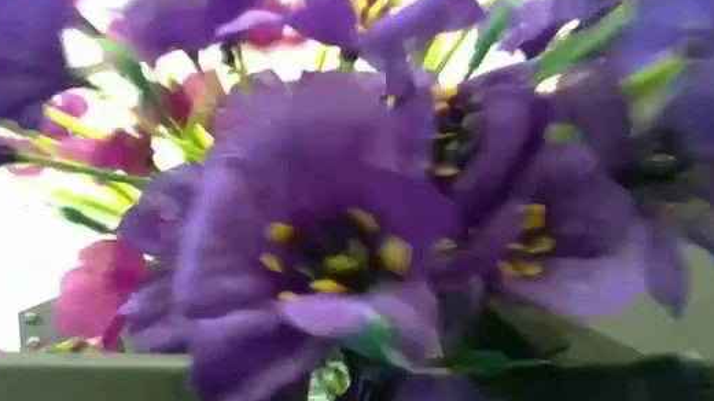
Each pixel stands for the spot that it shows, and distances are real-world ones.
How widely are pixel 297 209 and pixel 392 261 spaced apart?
0.67 inches

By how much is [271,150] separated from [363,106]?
16mm

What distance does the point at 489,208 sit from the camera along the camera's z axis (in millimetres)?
78

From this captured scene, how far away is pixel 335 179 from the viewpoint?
7.0 centimetres

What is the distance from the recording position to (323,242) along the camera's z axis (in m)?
0.072

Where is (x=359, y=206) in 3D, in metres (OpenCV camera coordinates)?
(0.000, 0.001, 0.071)

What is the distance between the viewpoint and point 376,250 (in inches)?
2.81

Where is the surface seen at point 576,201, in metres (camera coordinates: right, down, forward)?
(0.038, 0.000, 0.079)

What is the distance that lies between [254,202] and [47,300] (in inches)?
13.89

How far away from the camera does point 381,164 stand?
70mm

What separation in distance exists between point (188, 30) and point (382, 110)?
0.058 metres

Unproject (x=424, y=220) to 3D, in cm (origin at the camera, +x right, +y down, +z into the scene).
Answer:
(1.0, 0.3, 7.0)

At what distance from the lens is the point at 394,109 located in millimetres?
70

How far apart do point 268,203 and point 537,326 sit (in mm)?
45

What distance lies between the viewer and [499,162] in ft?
0.253

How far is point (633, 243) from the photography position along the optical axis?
3.09 inches

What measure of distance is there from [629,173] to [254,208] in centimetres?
7.0

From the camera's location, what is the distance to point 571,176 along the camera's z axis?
3.07 inches
